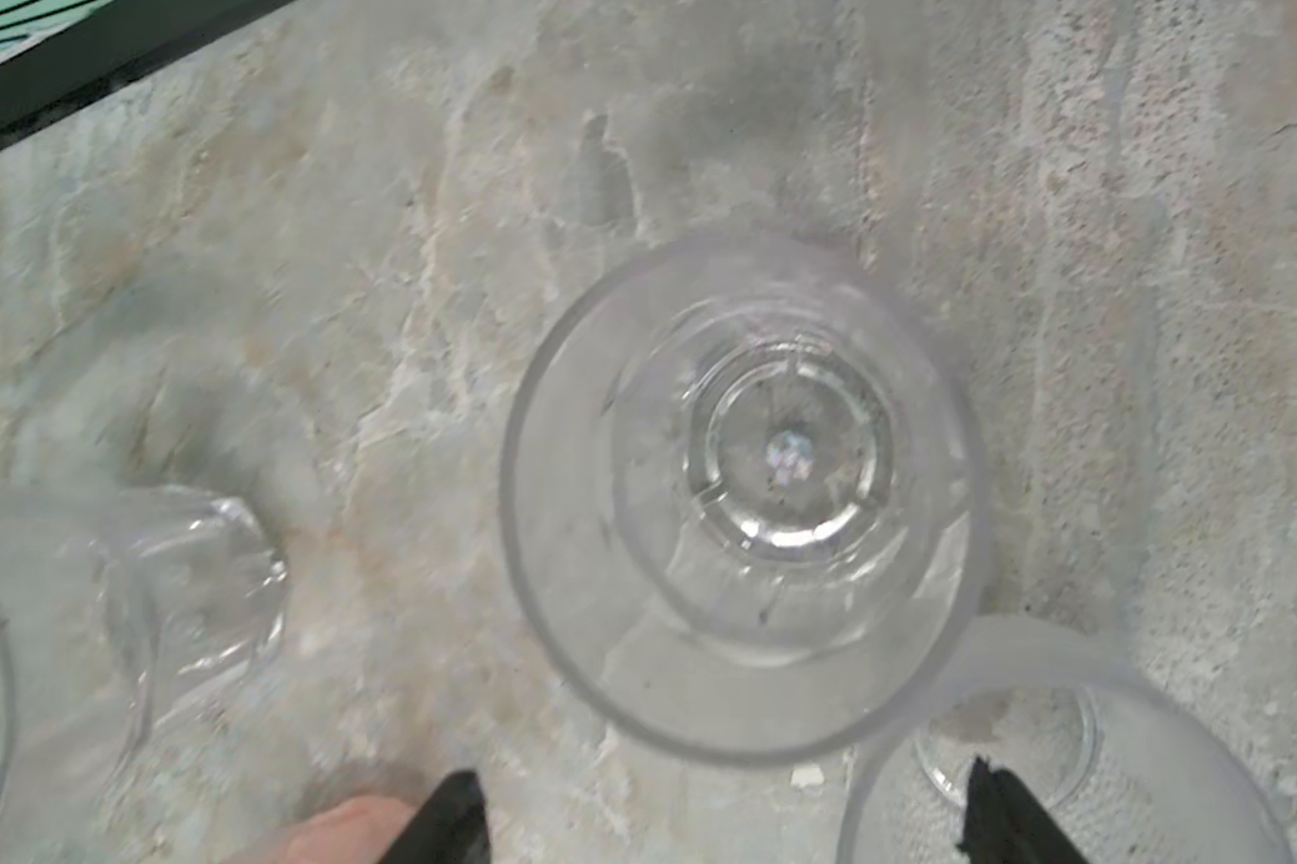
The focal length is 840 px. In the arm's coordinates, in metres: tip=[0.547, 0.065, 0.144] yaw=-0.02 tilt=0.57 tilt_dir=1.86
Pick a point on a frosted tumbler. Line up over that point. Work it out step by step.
Frosted tumbler: pixel (28, 663)
Going straight down, the gripper lands at: (808, 576)
Error right in the picture ≈ -0.159 m
Error up in the picture ≈ -0.007 m
Picture right, in the arm's axes = (cos(yaw), sin(yaw)) = (cos(-0.02), sin(-0.02)) = (1.000, -0.020)
Picture up, in the arm's axes = (-sin(yaw), cos(yaw)) = (0.020, 1.000)
Move = error right × picture right + error up × picture up = -0.159 × (1.000, -0.020) + (-0.007) × (0.020, 1.000) = (-0.159, -0.004) m
Goal = tip + move = (0.547, 0.065) + (-0.159, -0.004) = (0.388, 0.061) m
Distance to move = √((-0.159)² + (-0.004)²) = 0.159 m
Lined up before moving (within 0.02 m)? 0.159 ≥ 0.02, so no
